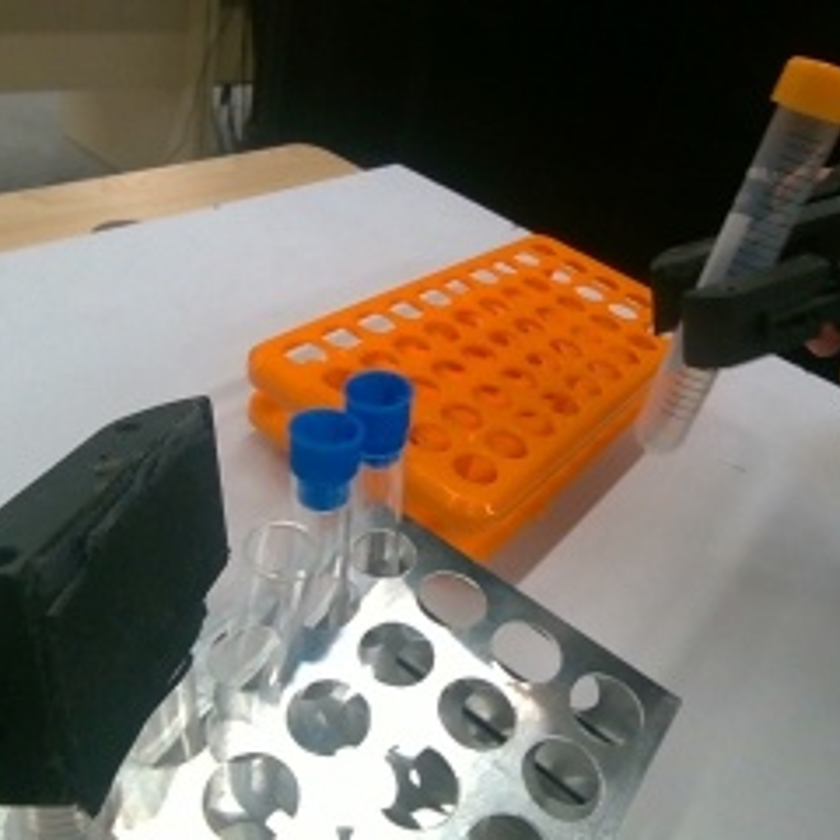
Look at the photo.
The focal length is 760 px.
What does the cap at (x=327, y=432) measure lengthwise?
around 0.9 in

For a two-finger grasp, how wide is the cap at (x=327, y=432)?
0.6 in

Need to know the nearer one: the cap at (x=327, y=432) or the orange rack.
Looks like the cap.

